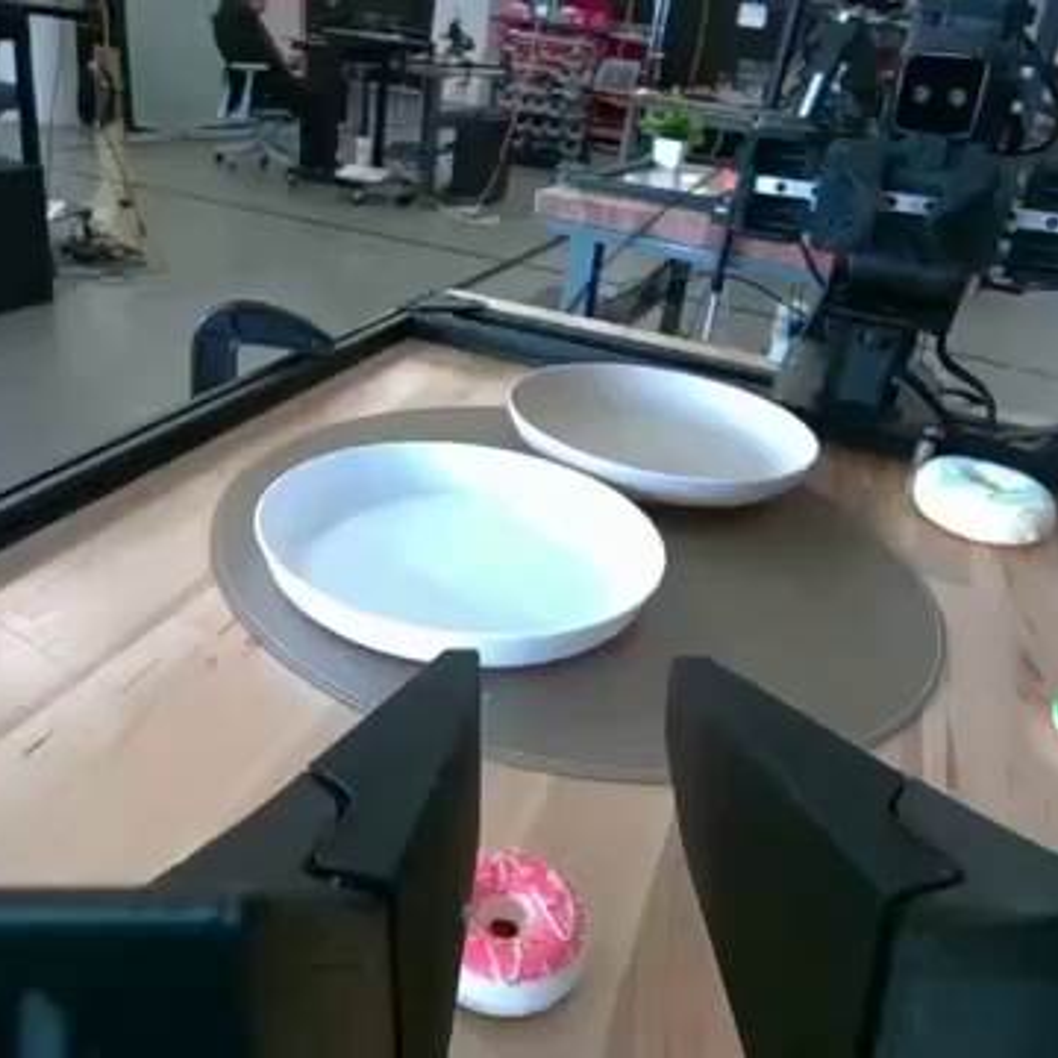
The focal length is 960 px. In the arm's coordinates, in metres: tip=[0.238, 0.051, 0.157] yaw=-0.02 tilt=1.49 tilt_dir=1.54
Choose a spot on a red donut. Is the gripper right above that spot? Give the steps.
Red donut: at (515, 918)
Spot straight below the gripper: below the image
Gap right in the image ≈ 0.012 m
Gap up in the image ≈ 0.125 m
Image right, in the arm's axes = (cos(yaw), sin(yaw)) = (cos(-0.02), sin(-0.02)) = (1.000, -0.020)
Image up, in the arm's axes = (-sin(yaw), cos(yaw)) = (0.020, 1.000)
Move = gap right × image right + gap up × image up = 0.012 × (1.000, -0.020) + 0.125 × (0.020, 1.000) = (0.015, 0.125) m
Target = tip + move = (0.238, 0.051) + (0.015, 0.125) = (0.253, 0.176) m
Distance to move = √(0.015² + 0.125²) = 0.126 m
Lined up (within 0.02 m)? 0.126 ≥ 0.02, so no
